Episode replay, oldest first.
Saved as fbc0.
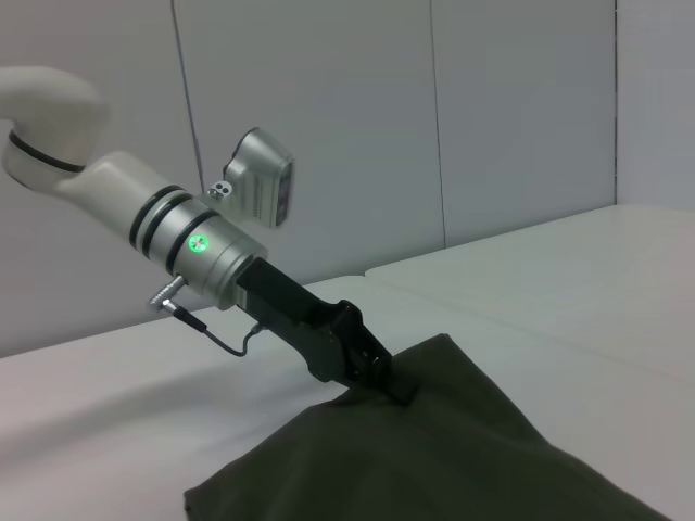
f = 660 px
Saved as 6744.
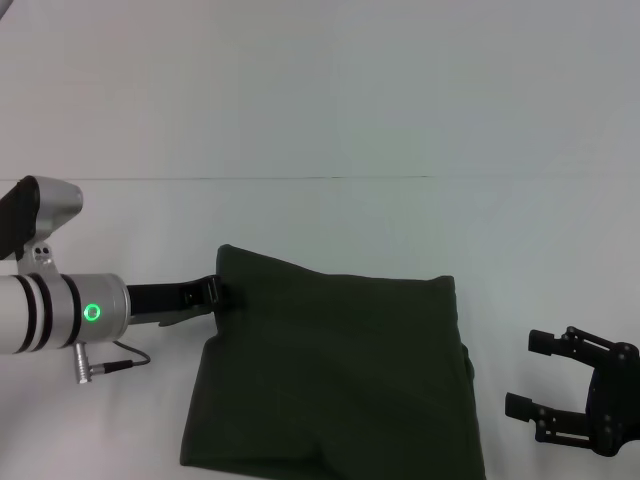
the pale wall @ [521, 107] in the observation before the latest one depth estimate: 1.122m
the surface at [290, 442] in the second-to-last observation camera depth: 0.456m
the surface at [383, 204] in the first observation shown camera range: 1.023m
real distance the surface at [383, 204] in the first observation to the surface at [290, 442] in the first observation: 0.613m
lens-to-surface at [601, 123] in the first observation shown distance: 1.213m
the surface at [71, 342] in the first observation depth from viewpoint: 0.806m
